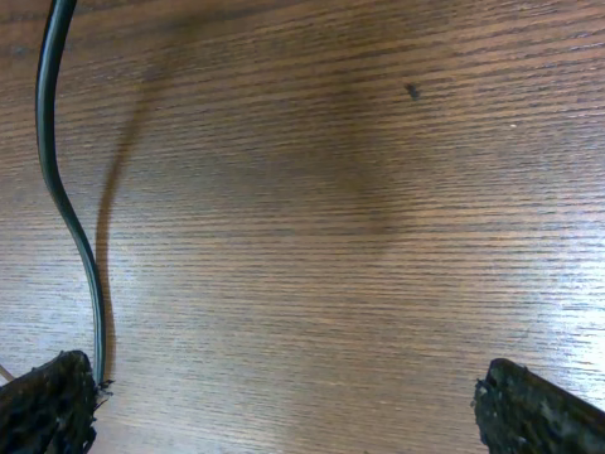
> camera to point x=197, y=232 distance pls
15.3 centimetres
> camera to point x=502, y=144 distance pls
11.6 centimetres
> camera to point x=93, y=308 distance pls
17.9 centimetres
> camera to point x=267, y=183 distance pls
13.8 centimetres
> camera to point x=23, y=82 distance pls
14.9 centimetres
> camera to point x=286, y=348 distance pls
16.1 centimetres
